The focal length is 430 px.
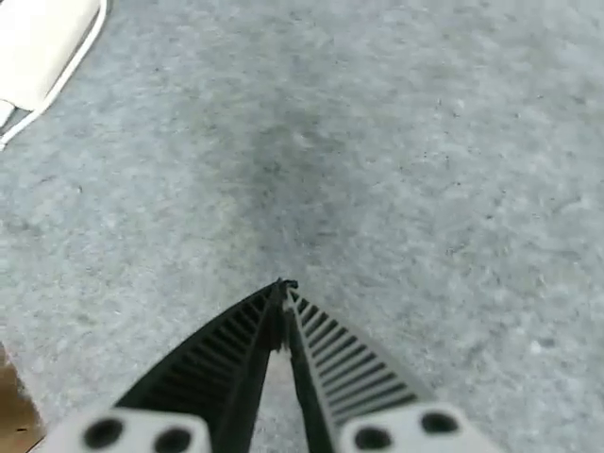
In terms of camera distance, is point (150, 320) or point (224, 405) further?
point (150, 320)

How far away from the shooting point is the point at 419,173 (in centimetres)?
21.7

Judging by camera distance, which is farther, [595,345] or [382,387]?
[595,345]

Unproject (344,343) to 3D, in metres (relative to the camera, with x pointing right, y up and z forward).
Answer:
(0.010, -0.028, 0.100)

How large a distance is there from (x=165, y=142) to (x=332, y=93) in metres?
0.100

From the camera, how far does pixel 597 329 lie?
0.184m

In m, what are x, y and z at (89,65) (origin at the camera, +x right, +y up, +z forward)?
(-0.137, 0.103, 0.274)

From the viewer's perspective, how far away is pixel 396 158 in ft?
0.725

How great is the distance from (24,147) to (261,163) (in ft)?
0.505

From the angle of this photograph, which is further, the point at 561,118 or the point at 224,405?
the point at 561,118

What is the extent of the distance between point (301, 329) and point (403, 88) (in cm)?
17.0

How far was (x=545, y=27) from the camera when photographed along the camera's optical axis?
0.744ft

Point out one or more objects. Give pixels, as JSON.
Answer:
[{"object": "cord", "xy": [71, 69]}]

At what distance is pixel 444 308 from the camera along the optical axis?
196mm

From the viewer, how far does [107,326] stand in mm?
222

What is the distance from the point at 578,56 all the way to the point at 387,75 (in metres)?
0.097

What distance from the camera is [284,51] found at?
0.825 feet

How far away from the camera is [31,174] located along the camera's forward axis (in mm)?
258
